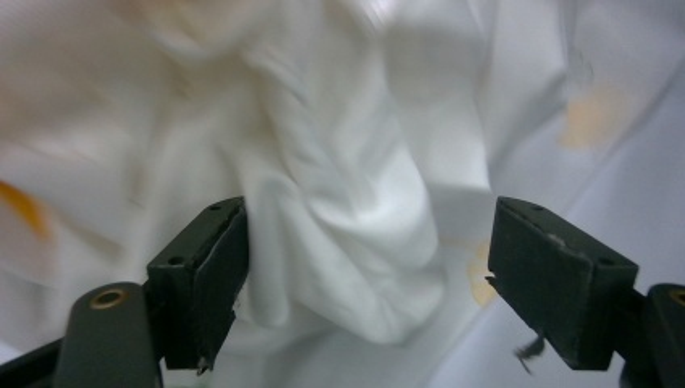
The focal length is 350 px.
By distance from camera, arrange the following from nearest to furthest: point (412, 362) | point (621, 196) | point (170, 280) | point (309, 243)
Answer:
point (170, 280)
point (309, 243)
point (412, 362)
point (621, 196)

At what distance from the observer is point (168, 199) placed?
4.27 inches

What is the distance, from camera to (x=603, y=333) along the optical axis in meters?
0.064

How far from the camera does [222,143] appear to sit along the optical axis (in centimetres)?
10.7

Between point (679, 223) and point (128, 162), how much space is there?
24.1 cm

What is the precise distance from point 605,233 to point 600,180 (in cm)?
3.1

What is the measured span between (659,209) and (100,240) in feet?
0.796

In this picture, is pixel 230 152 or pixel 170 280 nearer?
pixel 170 280

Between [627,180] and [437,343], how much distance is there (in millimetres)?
139

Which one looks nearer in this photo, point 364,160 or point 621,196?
point 364,160

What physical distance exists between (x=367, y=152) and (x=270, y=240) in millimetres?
39

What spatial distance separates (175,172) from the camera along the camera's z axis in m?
0.110

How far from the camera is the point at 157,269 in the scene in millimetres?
67

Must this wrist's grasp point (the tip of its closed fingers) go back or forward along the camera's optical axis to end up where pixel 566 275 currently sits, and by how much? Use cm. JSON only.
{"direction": "back", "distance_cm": 4.5}

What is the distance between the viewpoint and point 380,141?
0.107 meters

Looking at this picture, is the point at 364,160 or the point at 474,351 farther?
the point at 474,351

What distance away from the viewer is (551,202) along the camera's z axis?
0.574 feet

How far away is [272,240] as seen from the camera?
0.342 ft

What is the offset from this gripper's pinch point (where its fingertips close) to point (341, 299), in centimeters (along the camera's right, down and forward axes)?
(-1.0, 2.3, -1.4)

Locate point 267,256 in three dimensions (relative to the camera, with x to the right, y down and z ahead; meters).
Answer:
(-0.023, 0.019, 0.105)

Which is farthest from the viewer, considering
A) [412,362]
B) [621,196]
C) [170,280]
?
[621,196]

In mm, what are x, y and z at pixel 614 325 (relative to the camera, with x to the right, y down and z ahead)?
(50, 24, 64)

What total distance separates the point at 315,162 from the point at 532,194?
4.99 inches

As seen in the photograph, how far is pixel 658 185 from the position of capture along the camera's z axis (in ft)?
0.589

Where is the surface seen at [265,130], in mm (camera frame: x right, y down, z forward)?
(-23, -19, 106)

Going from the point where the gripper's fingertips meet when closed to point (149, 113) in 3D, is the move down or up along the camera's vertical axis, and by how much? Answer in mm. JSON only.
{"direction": "up", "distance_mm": 35}

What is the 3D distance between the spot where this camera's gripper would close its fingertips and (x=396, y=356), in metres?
0.054
